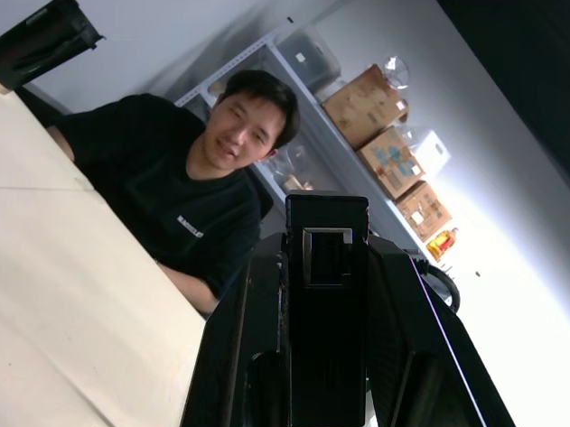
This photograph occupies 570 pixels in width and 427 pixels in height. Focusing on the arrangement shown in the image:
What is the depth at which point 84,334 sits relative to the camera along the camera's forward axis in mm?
334

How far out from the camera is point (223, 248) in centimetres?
92.3

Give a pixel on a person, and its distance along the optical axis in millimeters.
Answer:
(177, 205), 891 millimeters

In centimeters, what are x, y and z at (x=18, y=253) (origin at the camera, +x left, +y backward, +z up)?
(25.2, -33.3, -3.8)

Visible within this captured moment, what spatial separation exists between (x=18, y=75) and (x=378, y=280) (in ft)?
2.488

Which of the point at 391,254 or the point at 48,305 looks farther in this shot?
the point at 48,305

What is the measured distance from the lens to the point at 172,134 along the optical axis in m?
0.892

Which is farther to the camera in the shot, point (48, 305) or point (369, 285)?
point (48, 305)

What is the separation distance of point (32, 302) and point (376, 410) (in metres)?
0.327

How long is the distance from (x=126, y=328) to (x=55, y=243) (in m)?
0.129

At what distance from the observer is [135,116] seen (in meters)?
0.872

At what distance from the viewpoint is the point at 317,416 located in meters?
0.089

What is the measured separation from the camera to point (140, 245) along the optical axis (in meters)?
0.795

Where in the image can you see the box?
(419, 211)

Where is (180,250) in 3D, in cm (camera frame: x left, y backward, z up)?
(26.4, -89.7, -9.4)

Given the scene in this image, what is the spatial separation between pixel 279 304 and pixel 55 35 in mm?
728

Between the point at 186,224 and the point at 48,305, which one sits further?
the point at 186,224

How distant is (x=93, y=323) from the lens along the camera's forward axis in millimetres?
363

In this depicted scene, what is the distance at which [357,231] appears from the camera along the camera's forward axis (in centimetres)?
9.2
